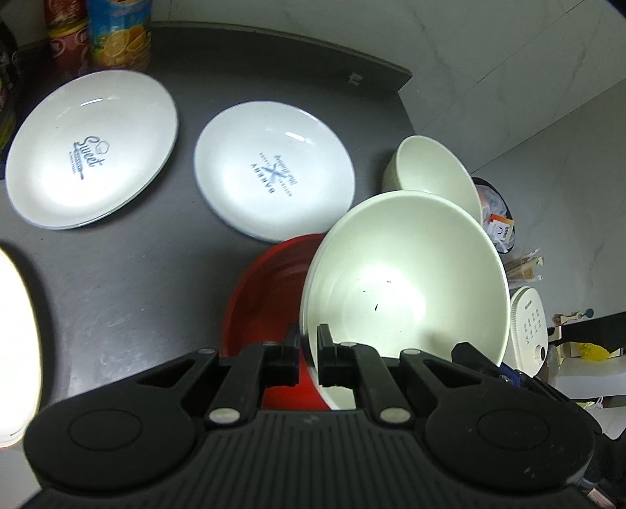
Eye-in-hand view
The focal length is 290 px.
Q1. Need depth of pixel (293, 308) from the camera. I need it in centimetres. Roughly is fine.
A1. 25 cm

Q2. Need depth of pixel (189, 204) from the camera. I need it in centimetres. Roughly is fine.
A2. 26 cm

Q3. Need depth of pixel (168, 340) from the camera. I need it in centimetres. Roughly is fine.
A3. 22 cm

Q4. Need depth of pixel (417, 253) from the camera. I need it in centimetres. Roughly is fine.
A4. 19 cm

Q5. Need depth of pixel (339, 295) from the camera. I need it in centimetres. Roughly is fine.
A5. 19 cm

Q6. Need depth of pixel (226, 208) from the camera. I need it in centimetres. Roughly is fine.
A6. 25 cm

